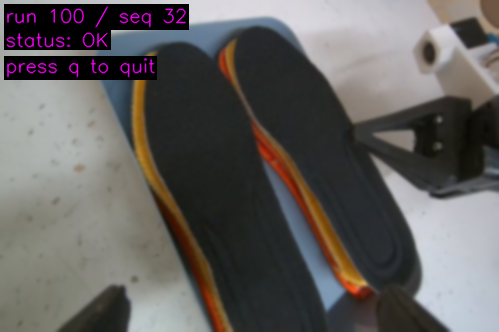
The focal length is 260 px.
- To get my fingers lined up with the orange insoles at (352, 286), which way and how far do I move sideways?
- 0.084 m right
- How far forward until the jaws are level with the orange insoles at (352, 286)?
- approximately 0.091 m
